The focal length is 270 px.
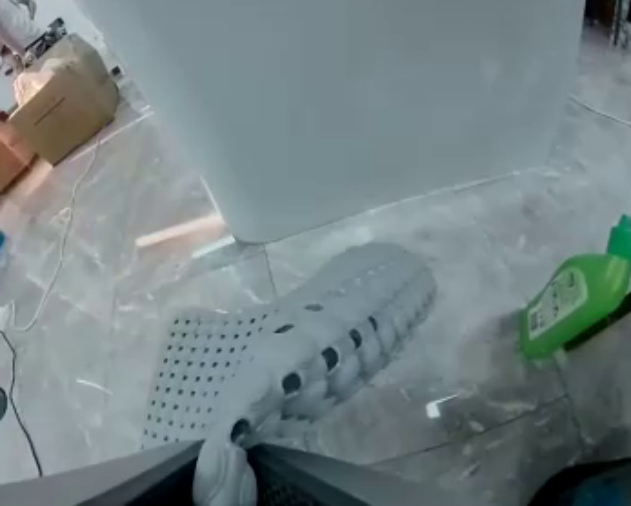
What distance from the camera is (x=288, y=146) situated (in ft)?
1.37

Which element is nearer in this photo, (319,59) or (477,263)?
(319,59)

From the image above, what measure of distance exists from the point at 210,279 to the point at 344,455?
406 mm

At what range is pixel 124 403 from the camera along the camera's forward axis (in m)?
0.39

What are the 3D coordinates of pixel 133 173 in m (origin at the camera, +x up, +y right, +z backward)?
(0.332, -0.659, -0.889)

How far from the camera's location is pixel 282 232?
0.55 metres

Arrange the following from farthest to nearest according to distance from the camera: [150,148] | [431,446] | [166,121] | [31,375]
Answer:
[150,148]
[31,375]
[166,121]
[431,446]

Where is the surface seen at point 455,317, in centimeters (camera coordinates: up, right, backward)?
(-9.2, 22.3, -42.8)

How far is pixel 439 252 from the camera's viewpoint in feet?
1.64

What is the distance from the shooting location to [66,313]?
545 mm

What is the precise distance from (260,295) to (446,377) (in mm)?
331

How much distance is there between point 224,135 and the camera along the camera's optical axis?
37.0cm

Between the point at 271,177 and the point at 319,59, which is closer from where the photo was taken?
the point at 319,59

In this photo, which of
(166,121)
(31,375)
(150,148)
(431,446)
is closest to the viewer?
(431,446)

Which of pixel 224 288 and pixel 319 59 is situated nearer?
pixel 319 59

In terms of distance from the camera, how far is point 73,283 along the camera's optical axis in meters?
0.61

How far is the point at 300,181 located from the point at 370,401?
36.1cm

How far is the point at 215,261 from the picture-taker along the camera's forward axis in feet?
1.84

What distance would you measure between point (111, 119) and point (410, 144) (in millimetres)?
1899

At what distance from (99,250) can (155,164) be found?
38.7 centimetres

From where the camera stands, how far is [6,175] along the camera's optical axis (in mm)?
1478

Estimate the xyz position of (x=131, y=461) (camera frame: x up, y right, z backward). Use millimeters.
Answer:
(-67, -56, -59)

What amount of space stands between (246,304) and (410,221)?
0.35m
